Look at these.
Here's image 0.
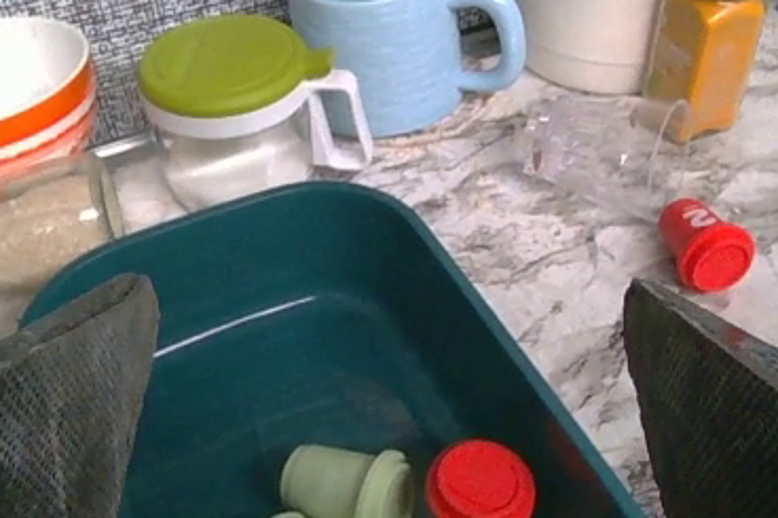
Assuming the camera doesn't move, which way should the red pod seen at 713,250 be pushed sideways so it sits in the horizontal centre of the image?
left
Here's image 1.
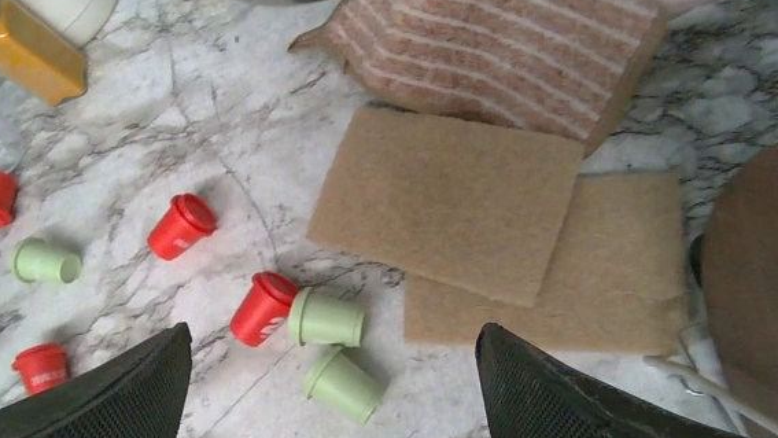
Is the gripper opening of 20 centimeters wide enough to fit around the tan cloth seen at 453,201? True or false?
True
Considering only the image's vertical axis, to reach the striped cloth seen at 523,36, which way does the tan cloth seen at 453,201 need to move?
up
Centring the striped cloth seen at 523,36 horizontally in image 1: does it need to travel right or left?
left
